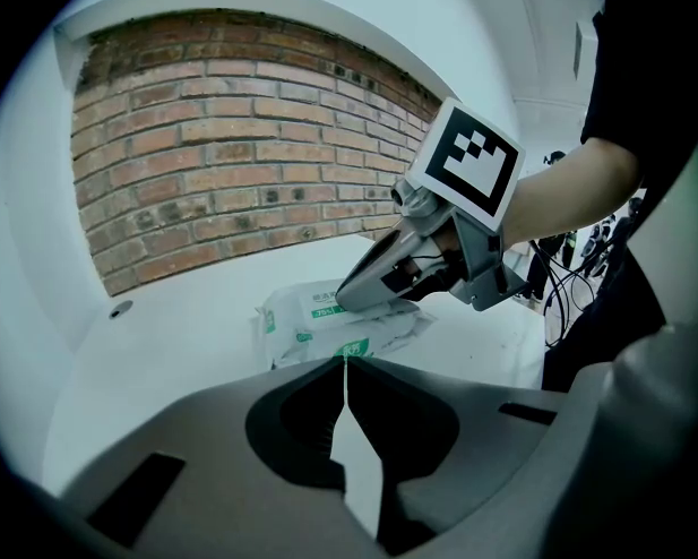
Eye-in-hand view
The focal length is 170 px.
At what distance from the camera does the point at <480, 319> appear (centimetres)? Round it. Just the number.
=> 24
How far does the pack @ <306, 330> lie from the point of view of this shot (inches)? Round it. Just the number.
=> 6
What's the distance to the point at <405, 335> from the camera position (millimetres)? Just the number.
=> 196
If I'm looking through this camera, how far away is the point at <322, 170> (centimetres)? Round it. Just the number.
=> 46
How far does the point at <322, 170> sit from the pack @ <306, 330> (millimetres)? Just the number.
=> 493
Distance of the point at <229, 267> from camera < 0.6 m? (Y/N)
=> Y
